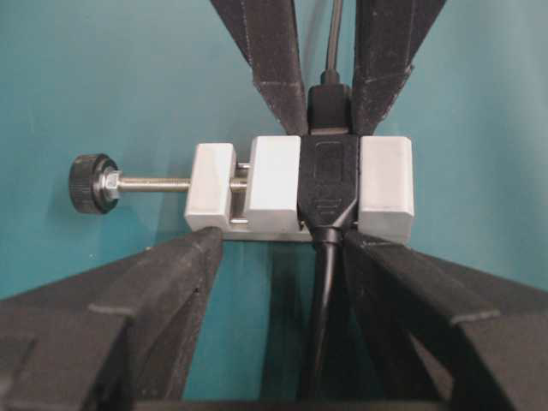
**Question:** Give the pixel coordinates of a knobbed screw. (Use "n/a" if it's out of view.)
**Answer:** [90, 182]

